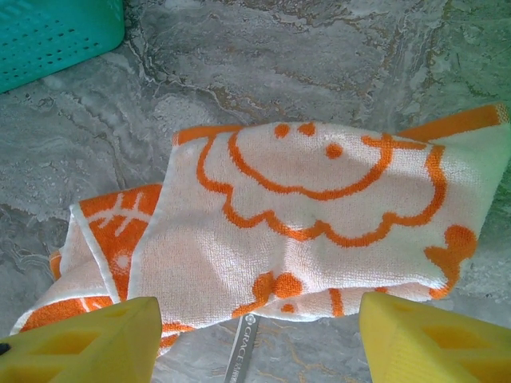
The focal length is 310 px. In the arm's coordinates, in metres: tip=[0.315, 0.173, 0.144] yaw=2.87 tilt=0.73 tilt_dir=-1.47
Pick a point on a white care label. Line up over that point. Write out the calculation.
White care label: at (249, 322)
Spot straight below the gripper: (309, 286)
Error right in the picture ≈ -0.049 m
Error up in the picture ≈ -0.027 m
Picture right, in the arm's axes = (cos(yaw), sin(yaw)) = (cos(2.87), sin(2.87)) = (-0.963, 0.268)
Picture up, in the arm's axes = (-sin(yaw), cos(yaw)) = (-0.268, -0.963)
Move = error right × picture right + error up × picture up = -0.049 × (-0.963, 0.268) + (-0.027) × (-0.268, -0.963) = (0.054, 0.013) m
New position = tip + move = (0.315, 0.173) + (0.054, 0.013) = (0.369, 0.186) m
Length of the move = √(0.054² + 0.013²) = 0.056 m
Lined up before moving (within 0.02 m)? 0.056 ≥ 0.02, so no
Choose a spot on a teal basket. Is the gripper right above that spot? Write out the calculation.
Teal basket: at (49, 36)
Spot straight below the gripper: (309, 286)
Error right in the picture ≈ -0.193 m
Error up in the picture ≈ 0.194 m
Picture right, in the arm's axes = (cos(yaw), sin(yaw)) = (cos(2.87), sin(2.87)) = (-0.963, 0.268)
Picture up, in the arm's axes = (-sin(yaw), cos(yaw)) = (-0.268, -0.963)
Move = error right × picture right + error up × picture up = -0.193 × (-0.963, 0.268) + 0.194 × (-0.268, -0.963) = (0.134, -0.239) m
New position = tip + move = (0.315, 0.173) + (0.134, -0.239) = (0.449, -0.066) m
Length of the move = √(0.134² + (-0.239)²) = 0.274 m
Lined up (within 0.02 m)? 0.274 ≥ 0.02, so no
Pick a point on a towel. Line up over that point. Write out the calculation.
Towel: at (281, 221)
Spot straight below the gripper: (309, 286)
Error right in the picture ≈ -0.015 m
Error up in the picture ≈ 0.038 m
Picture right, in the arm's axes = (cos(yaw), sin(yaw)) = (cos(2.87), sin(2.87)) = (-0.963, 0.268)
Picture up, in the arm's axes = (-sin(yaw), cos(yaw)) = (-0.268, -0.963)
Move = error right × picture right + error up × picture up = -0.015 × (-0.963, 0.268) + 0.038 × (-0.268, -0.963) = (0.004, -0.041) m
New position = tip + move = (0.315, 0.173) + (0.004, -0.041) = (0.319, 0.132) m
Length of the move = √(0.004² + (-0.041)²) = 0.041 m
Lined up before moving (within 0.02 m)? 0.041 ≥ 0.02, so no
